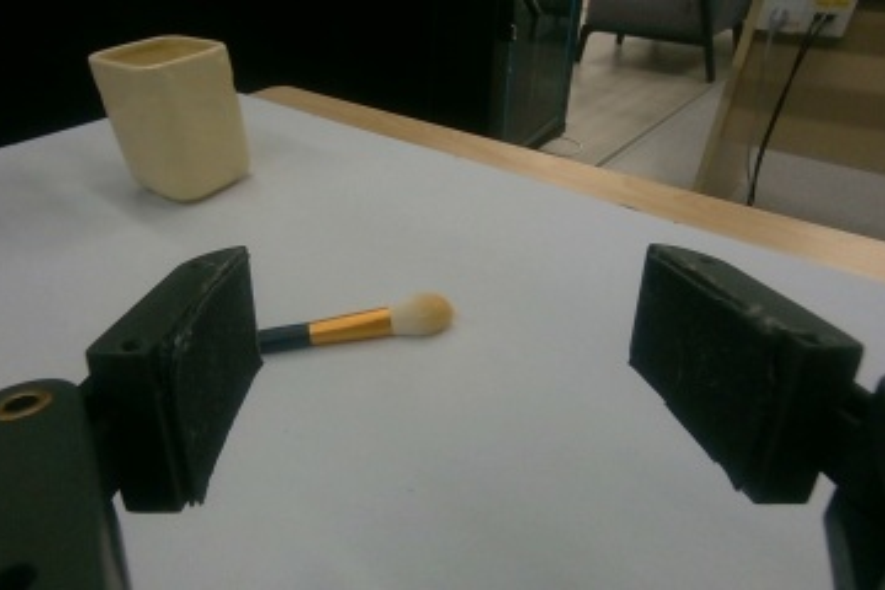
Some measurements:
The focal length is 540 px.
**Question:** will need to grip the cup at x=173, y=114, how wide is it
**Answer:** 10.2 cm

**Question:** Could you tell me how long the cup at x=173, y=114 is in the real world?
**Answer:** 14.3 cm

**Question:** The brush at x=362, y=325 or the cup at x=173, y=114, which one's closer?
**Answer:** the brush

